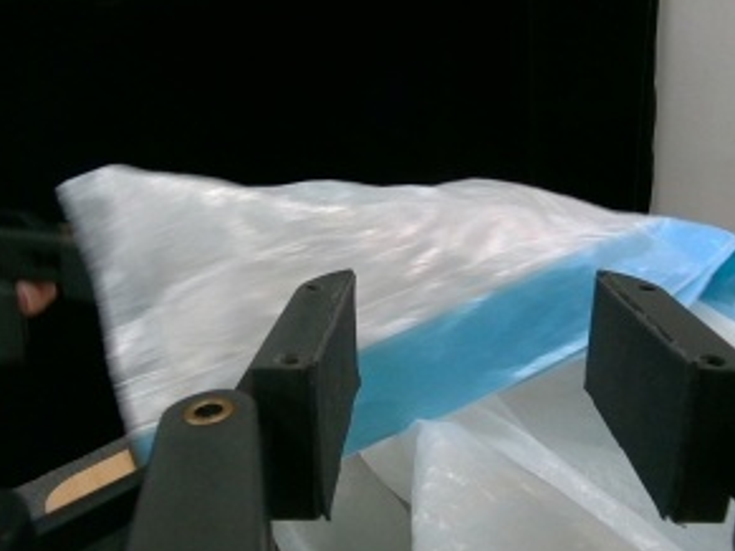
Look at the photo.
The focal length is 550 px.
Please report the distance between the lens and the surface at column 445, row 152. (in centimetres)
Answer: The depth is 156 centimeters.
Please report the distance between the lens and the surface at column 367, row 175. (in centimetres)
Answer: The depth is 143 centimeters.
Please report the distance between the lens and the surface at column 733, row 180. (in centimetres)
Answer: The depth is 162 centimeters.
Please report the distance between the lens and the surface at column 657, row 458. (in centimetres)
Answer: The depth is 8 centimeters.
